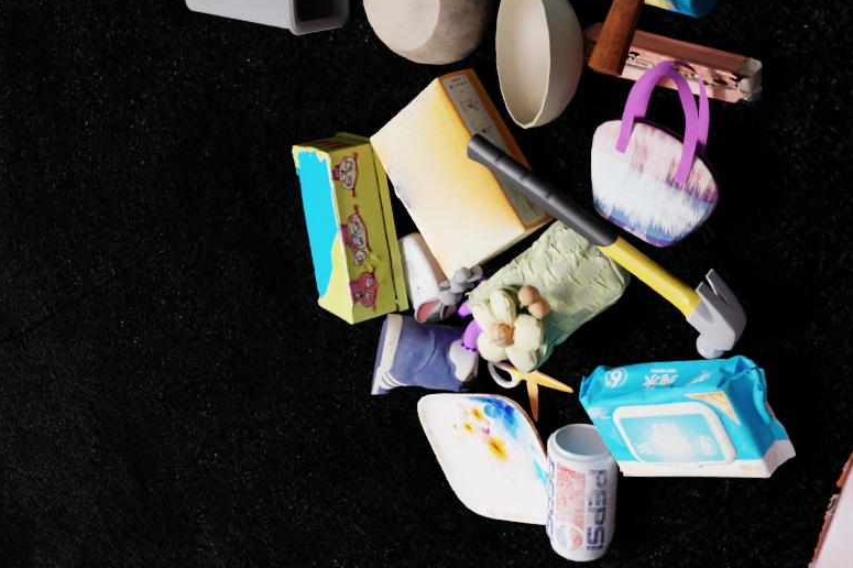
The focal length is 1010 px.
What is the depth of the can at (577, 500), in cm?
113.6
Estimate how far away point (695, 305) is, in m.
0.970
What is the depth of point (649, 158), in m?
0.908
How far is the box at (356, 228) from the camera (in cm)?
126.5
